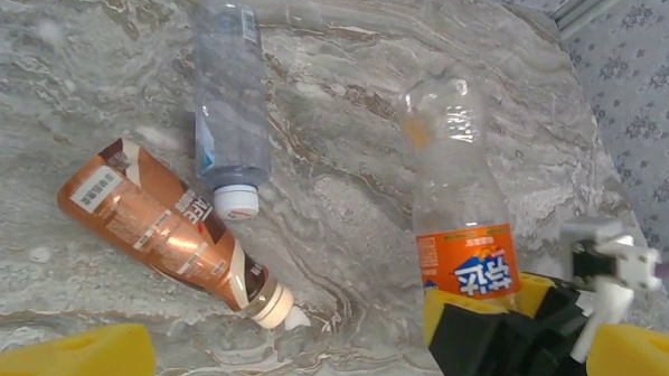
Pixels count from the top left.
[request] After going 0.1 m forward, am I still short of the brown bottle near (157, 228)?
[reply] yes
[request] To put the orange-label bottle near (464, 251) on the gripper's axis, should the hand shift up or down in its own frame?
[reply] down
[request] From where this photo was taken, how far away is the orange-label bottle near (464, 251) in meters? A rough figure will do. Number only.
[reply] 0.30
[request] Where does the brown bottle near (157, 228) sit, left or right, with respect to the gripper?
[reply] left
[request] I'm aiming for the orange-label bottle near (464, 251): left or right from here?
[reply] right
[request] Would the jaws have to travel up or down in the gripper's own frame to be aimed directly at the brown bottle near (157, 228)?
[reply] down
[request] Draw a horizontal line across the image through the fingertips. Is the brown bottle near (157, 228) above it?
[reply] yes
